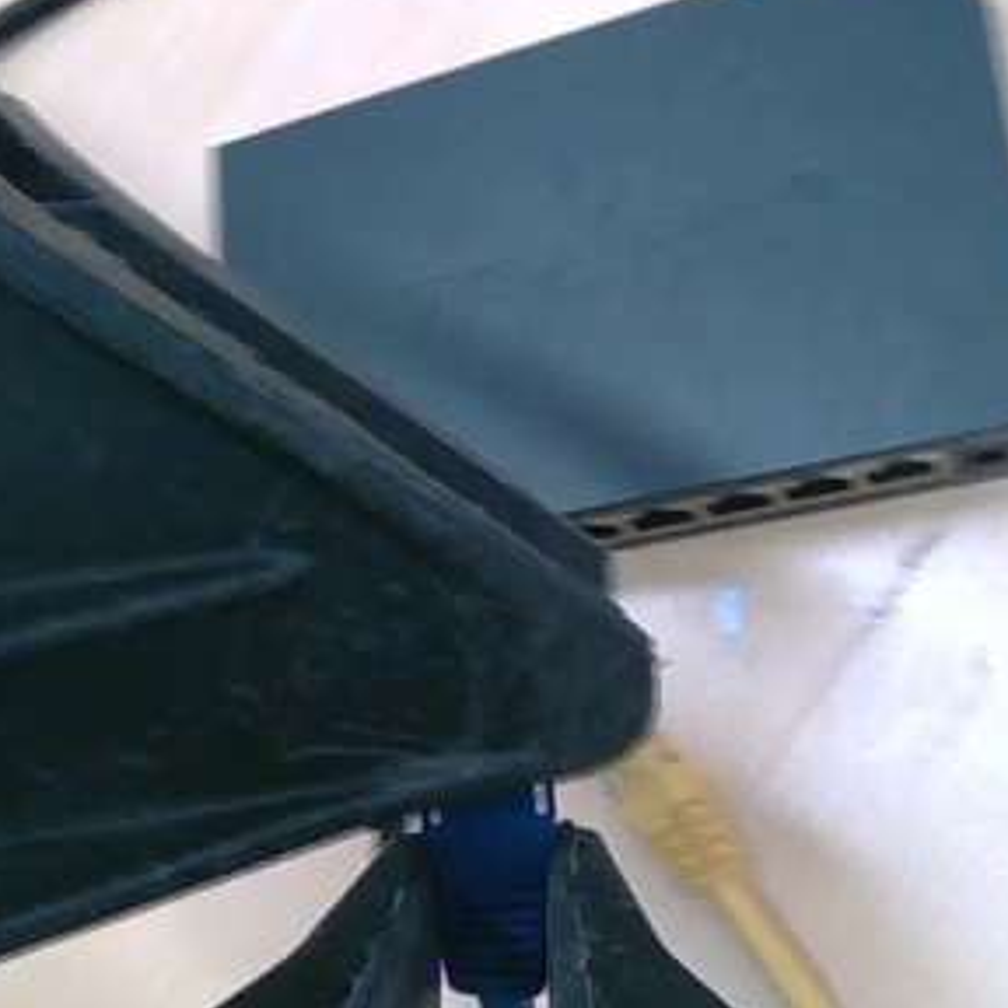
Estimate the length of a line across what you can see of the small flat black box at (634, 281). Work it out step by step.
Physical size ≈ 10.1 cm
Edges: (583, 32), (686, 533)
Apparent size = √((686 - 583)² + (533 - 32)²) = 511 px
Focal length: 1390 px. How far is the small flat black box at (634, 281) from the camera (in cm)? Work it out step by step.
Depth = focal length · physical size / apparent size = 1390 · 10.1 / 511 = 27.5 cm
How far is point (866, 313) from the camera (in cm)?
23.6
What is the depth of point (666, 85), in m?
0.26
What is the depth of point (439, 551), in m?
0.12
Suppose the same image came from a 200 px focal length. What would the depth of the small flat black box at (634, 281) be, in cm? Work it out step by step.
Depth = focal length · physical size / apparent size = 200 · 10.1 / 511 = 4.0 cm
